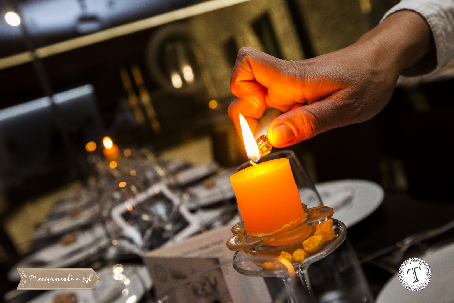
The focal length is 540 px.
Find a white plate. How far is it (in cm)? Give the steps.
Location: (358, 202)
Opposite edges: (317, 189), (382, 200)
Size in the image = √((382 - 317)² + (200 - 189)²) = 66 px
Real size ≈ 12.0 cm
Depth = focal length × real size / size in the image = 540 × 12.0 / 66 = 98.2 cm
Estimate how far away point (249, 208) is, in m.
0.455
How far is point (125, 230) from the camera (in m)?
0.858
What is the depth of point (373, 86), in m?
0.583
